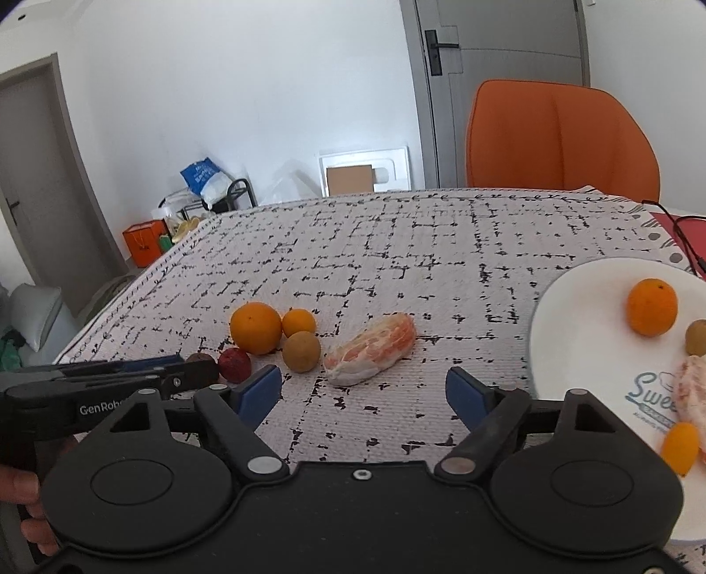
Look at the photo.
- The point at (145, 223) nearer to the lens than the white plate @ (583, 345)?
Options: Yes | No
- No
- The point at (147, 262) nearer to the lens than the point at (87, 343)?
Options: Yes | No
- No
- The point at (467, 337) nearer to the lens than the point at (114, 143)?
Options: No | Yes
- Yes
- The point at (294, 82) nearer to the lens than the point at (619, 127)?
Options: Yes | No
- No
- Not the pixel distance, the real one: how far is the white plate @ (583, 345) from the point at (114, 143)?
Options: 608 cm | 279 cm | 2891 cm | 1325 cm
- 279 cm
